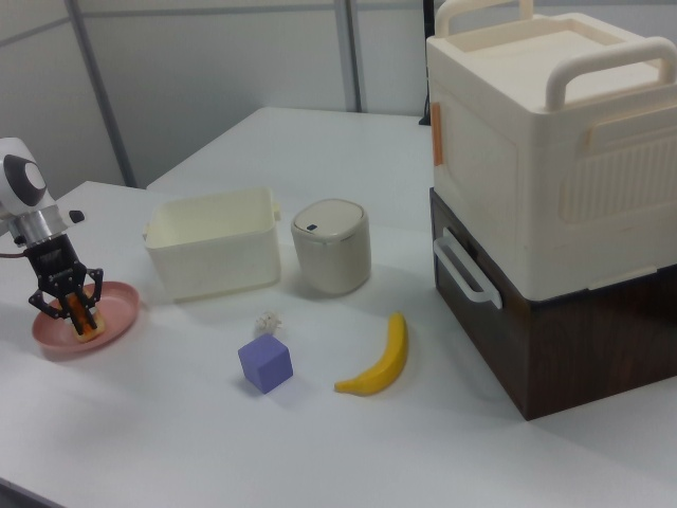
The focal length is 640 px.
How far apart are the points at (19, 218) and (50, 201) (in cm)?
5.9
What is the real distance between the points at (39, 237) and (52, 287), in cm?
9.7
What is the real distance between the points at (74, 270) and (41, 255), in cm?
6.3
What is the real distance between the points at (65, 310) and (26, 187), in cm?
24.6
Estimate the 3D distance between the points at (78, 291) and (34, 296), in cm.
7.3
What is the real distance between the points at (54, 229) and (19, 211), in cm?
8.9
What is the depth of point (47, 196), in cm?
111.6
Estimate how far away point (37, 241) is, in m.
1.106
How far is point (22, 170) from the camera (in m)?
1.008
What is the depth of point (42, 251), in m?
1.104
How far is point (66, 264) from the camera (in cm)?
112.3
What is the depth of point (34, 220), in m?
1.088
